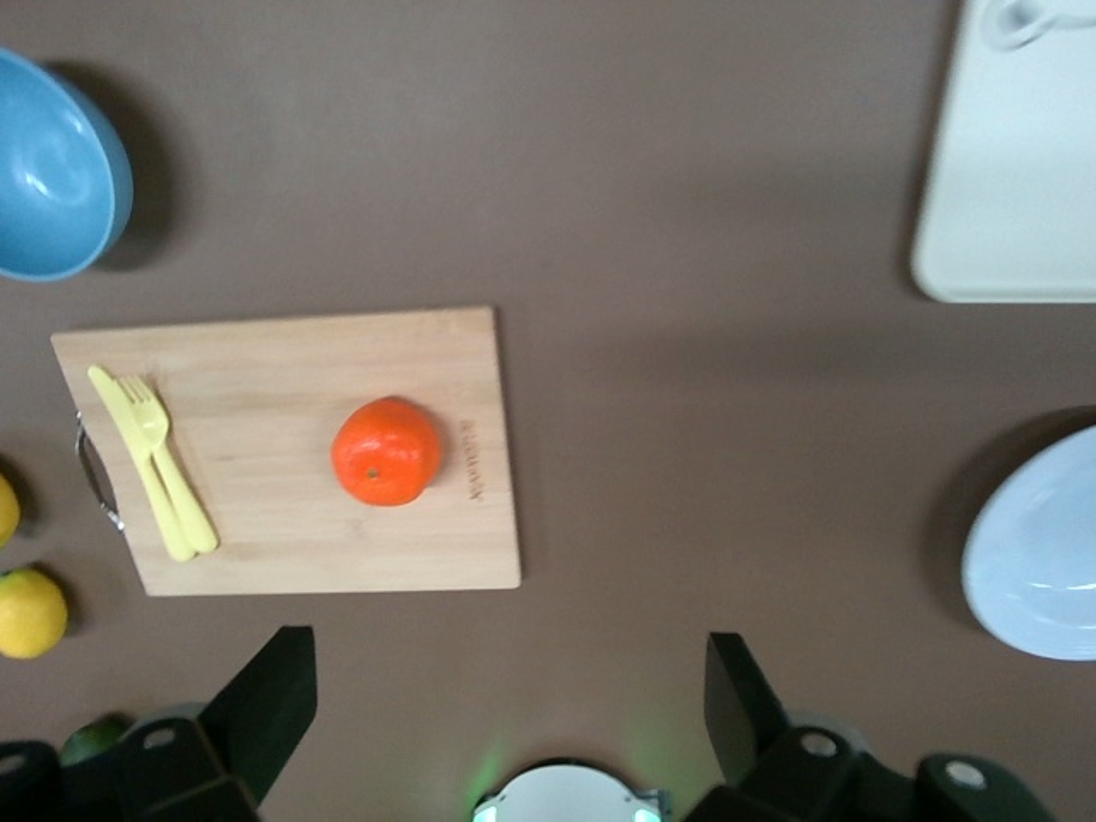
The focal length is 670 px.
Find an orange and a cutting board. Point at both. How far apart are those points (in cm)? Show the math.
Orange: pixel (386, 449), depth ~ 45.1 cm
Cutting board: pixel (261, 393), depth ~ 49.8 cm
Difference across the image ~ 11.4 cm
Depth difference = 49.8 - 45.1 = 4.7 cm
Total distance = sqrt(difference across the image**2 + depth difference**2) = sqrt(11.4**2 + 4.7**2) = 12.3 cm
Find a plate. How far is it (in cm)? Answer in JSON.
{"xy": [1030, 557], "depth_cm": 52.5}
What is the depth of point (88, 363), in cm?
49.4
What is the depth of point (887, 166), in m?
0.430
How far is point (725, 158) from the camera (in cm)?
43.2
